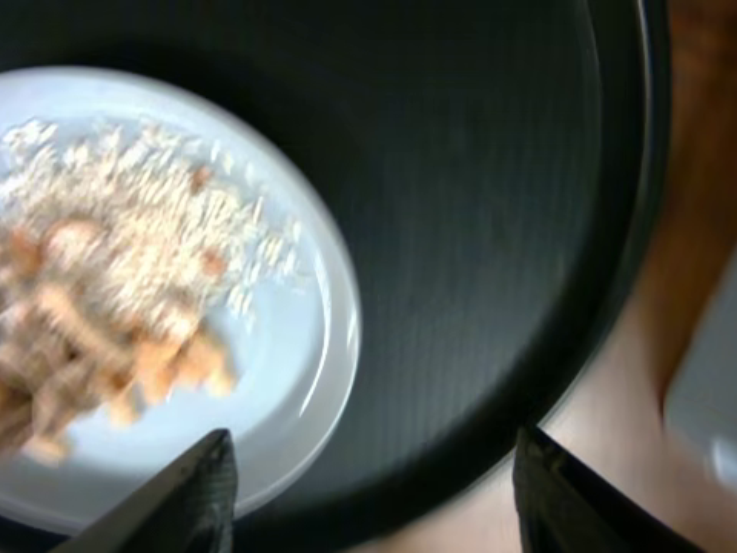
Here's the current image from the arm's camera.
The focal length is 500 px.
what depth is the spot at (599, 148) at 19.1 centimeters
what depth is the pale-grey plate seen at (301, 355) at 21.1 centimeters
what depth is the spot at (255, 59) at 17.5 centimeters
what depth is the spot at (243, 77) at 17.7 centimeters
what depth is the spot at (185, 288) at 19.5 centimeters
